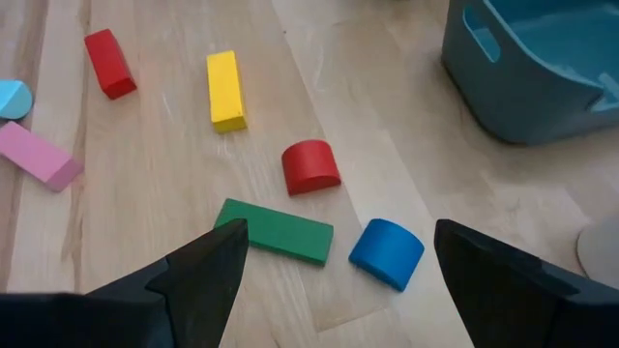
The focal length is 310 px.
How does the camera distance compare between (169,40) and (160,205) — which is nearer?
(160,205)

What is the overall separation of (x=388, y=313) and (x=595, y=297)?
13.9 cm

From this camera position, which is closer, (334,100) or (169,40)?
(334,100)

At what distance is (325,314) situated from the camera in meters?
0.184

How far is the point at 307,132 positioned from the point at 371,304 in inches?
5.17

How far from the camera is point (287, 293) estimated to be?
0.191 metres

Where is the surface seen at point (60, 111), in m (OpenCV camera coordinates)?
(-0.218, -0.055, 0.269)

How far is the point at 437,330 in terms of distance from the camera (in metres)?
0.176

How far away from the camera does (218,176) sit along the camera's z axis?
0.231 meters

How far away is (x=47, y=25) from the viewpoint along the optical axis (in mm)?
325

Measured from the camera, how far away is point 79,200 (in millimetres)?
228

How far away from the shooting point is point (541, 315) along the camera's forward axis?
0.062 m

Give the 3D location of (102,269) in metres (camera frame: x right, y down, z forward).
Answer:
(-0.138, 0.062, 0.204)

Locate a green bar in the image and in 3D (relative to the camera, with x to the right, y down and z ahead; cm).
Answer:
(276, 232), at (-2.2, 3.6, 19.5)

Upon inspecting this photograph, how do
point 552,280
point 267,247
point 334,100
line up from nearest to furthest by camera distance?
point 552,280
point 267,247
point 334,100

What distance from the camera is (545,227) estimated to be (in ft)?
0.653

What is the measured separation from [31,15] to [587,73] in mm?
539

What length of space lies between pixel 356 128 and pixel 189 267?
194 mm

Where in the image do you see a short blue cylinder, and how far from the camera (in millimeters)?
(387, 253), 179 millimeters
